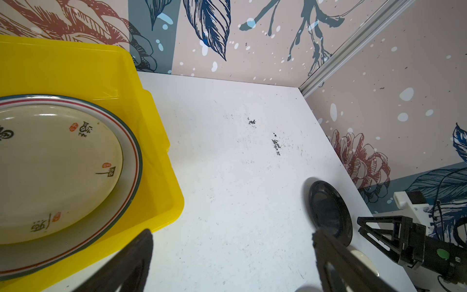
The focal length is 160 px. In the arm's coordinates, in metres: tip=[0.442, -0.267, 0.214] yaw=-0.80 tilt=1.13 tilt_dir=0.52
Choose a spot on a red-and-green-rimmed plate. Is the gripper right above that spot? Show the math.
Red-and-green-rimmed plate: pixel (137, 164)
Where the gripper would land: (167, 253)
Error right in the image ≈ -0.069 m
Error up in the image ≈ 0.100 m
Image right, in the arm's axes = (cos(yaw), sin(yaw)) = (cos(-0.80), sin(-0.80)) = (0.697, -0.717)
Image up, in the arm's axes = (-sin(yaw), cos(yaw)) = (0.717, 0.697)
Move = error right · image right + error up · image up = -0.069 · (0.697, -0.717) + 0.100 · (0.717, 0.697) = (0.024, 0.119) m
New position = tip + move = (0.442, -0.267) + (0.024, 0.119) = (0.466, -0.148) m
Length of the move = √(0.024² + 0.119²) = 0.121 m
Lined up (within 0.02 m)? 0.121 ≥ 0.02, so no
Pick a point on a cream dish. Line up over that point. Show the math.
Cream dish: pixel (58, 172)
Where the gripper would land: (167, 253)
Error right in the image ≈ -0.151 m
Error up in the image ≈ 0.077 m
Image right, in the arm's axes = (cos(yaw), sin(yaw)) = (cos(-0.80), sin(-0.80)) = (0.697, -0.717)
Image up, in the arm's axes = (-sin(yaw), cos(yaw)) = (0.717, 0.697)
Move = error right · image right + error up · image up = -0.151 · (0.697, -0.717) + 0.077 · (0.717, 0.697) = (-0.050, 0.162) m
New position = tip + move = (0.442, -0.267) + (-0.050, 0.162) = (0.392, -0.105) m
Length of the move = √((-0.050)² + 0.162²) = 0.170 m
Already lined up (within 0.02 m)? 0.170 ≥ 0.02, so no
